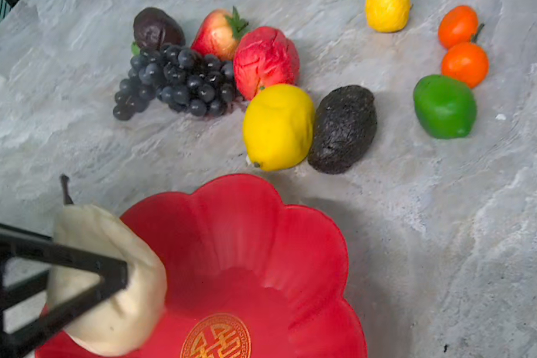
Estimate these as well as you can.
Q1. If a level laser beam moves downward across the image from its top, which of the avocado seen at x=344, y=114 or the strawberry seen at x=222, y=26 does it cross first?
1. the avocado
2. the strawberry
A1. 2

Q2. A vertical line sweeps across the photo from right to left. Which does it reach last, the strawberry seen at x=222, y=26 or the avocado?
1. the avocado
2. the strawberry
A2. 2

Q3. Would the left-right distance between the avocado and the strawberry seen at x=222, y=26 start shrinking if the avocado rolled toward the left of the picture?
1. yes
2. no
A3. 1

